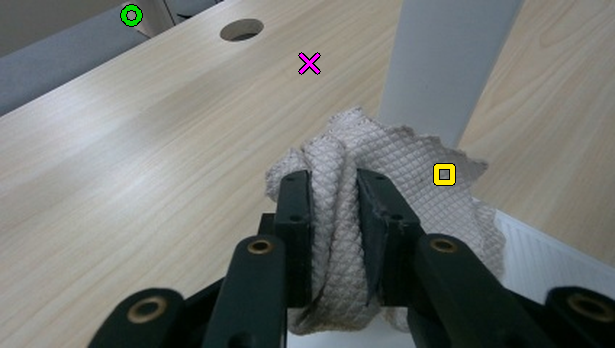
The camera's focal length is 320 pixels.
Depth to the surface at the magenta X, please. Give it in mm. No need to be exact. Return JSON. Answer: {"result_mm": 295}
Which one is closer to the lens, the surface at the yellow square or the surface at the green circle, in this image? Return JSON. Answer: {"result": "surface at the yellow square"}
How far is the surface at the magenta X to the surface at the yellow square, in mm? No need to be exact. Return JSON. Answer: {"result_mm": 221}
